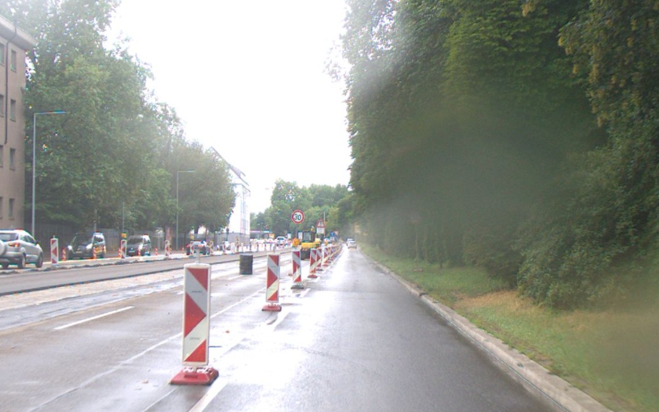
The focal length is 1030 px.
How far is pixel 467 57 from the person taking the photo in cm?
2575

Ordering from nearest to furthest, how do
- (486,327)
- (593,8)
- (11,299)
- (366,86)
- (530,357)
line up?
(530,357) < (486,327) < (593,8) < (11,299) < (366,86)

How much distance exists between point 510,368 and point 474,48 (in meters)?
14.7

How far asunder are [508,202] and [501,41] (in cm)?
395

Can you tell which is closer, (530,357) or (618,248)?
(530,357)

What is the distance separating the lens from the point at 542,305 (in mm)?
19726

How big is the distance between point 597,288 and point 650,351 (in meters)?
7.80

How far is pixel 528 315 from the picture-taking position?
1869 centimetres

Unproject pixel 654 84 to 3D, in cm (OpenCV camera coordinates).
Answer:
(623, -223, 1970)

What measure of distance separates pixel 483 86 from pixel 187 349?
52.8 ft

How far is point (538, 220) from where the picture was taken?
21015mm

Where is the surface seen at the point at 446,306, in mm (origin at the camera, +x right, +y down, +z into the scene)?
(2678, 2190, 23446)

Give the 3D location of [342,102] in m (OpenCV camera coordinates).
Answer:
(0.61, -4.56, 48.41)

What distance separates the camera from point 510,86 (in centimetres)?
2592

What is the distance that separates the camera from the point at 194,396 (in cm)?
950

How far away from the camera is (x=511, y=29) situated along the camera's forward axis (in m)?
25.6

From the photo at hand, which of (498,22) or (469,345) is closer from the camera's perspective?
(469,345)

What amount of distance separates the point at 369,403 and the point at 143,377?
2.90 meters

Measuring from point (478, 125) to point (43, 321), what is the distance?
12.2 meters

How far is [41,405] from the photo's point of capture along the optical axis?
29.9 feet

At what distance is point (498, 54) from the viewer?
2569 cm

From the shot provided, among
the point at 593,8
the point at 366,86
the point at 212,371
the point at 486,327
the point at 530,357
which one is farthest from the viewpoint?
the point at 366,86

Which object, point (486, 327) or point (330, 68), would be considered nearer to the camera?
point (486, 327)
